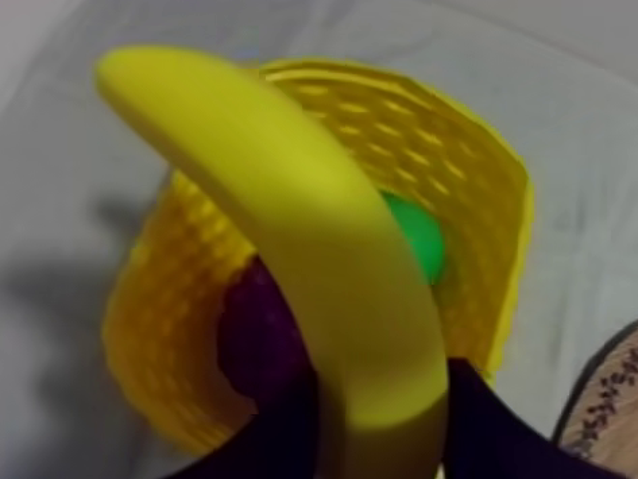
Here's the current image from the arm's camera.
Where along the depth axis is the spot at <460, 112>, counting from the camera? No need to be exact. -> The spot at <460, 112> sits about 321 mm away.
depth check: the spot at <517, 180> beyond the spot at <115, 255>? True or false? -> false
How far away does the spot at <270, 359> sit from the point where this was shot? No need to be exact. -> The camera is 295 mm from the spot at <270, 359>.
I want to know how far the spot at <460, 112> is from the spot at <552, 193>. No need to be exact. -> 150 mm
